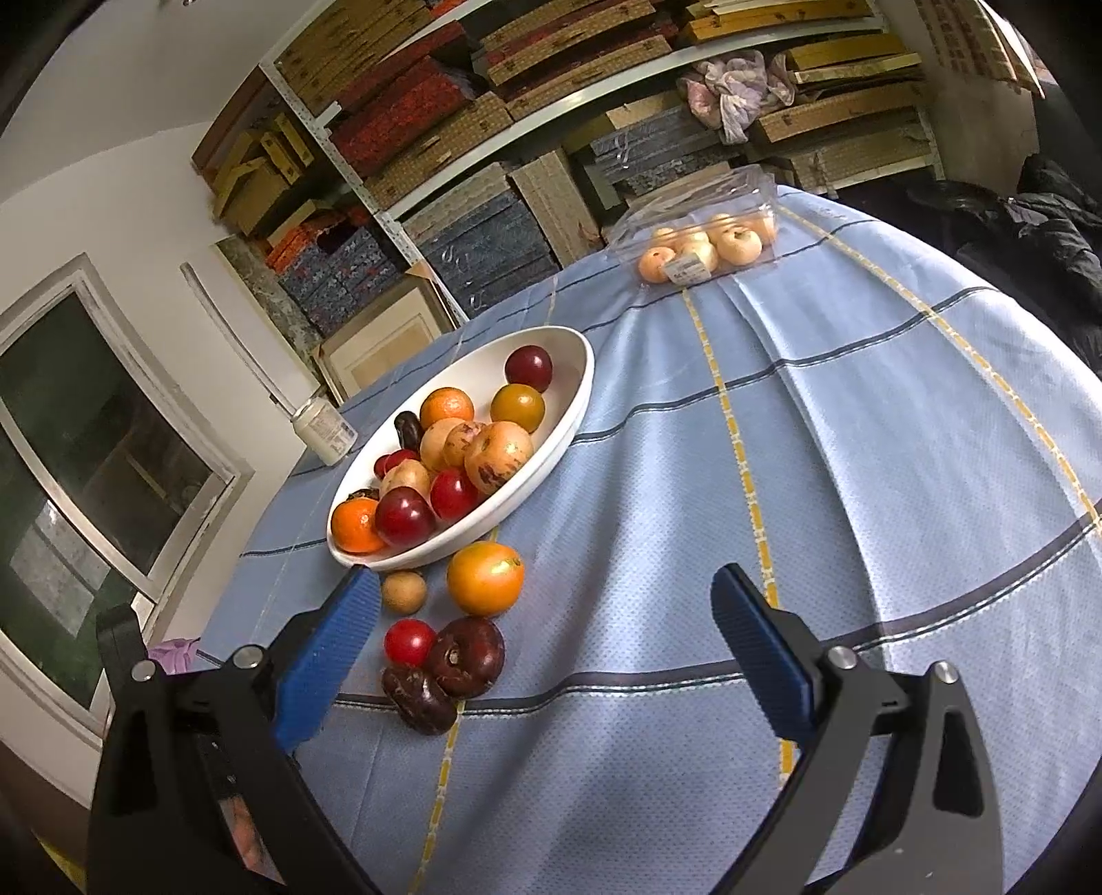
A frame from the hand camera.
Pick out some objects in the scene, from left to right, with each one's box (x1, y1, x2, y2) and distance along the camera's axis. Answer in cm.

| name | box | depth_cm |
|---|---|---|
| white can | [292, 396, 357, 466] | 50.1 |
| white oval bowl | [326, 326, 594, 572] | 40.5 |
| orange fruit | [331, 497, 387, 554] | 26.6 |
| small brown round fruit | [380, 460, 430, 499] | 29.4 |
| small brown round fruit | [381, 571, 427, 615] | 22.8 |
| small brown round fruit | [382, 665, 457, 735] | 15.8 |
| red cherry tomato | [384, 619, 436, 667] | 19.1 |
| orange fruit | [419, 387, 475, 430] | 33.9 |
| small brown round fruit | [420, 418, 466, 472] | 30.0 |
| small brown round fruit | [423, 617, 506, 699] | 17.4 |
| red cherry tomato | [429, 468, 481, 523] | 25.3 |
| small brown round fruit | [442, 421, 484, 467] | 26.9 |
| orange fruit | [446, 541, 524, 616] | 19.1 |
| small brown round fruit | [464, 421, 533, 495] | 23.9 |
| small brown round fruit | [490, 383, 545, 434] | 28.0 |
| clear plastic fruit container | [608, 165, 780, 286] | 33.2 |
| small brown round fruit | [638, 246, 676, 284] | 37.9 |
| small brown round fruit | [716, 227, 762, 266] | 31.5 |

